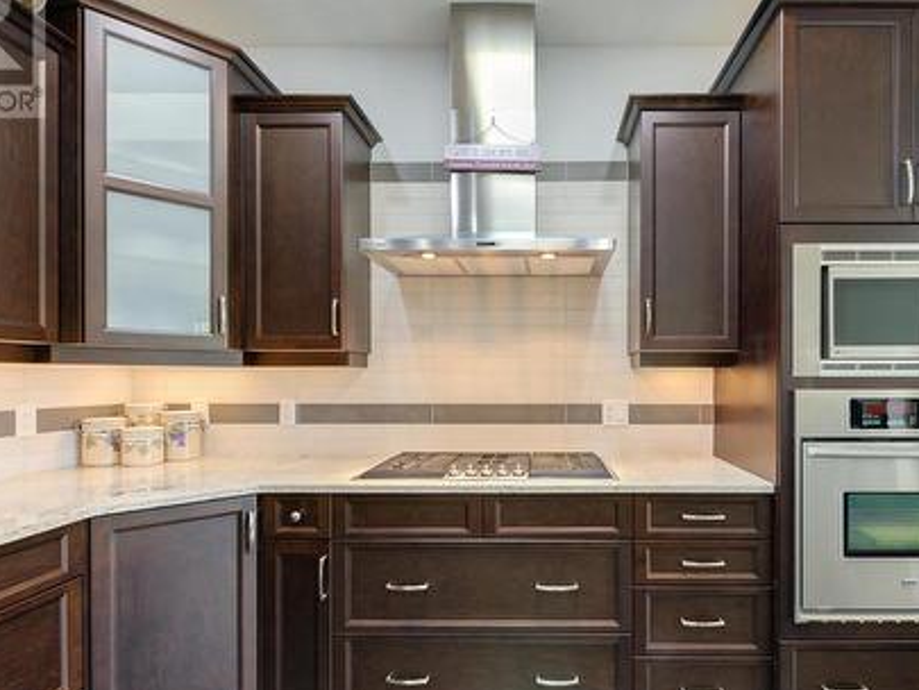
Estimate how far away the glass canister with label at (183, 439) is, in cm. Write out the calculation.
Edge pixels: (183, 410), (183, 461)
Physical size ≈ 20.8 cm
Size in the image = 461 − 410 = 51 px
Focal length ≈ 670 px
Depth = focal length × physical size ÷ size in the image = 670 × 20.8 ÷ 51 = 273.3 cm
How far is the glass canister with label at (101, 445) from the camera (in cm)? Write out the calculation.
Edge pixels: (101, 416), (101, 467)
Physical size ≈ 19.2 cm
Size in the image = 467 − 416 = 51 px
Depth = focal length × physical size ÷ size in the image = 670 × 19.2 ÷ 51 = 252.2 cm
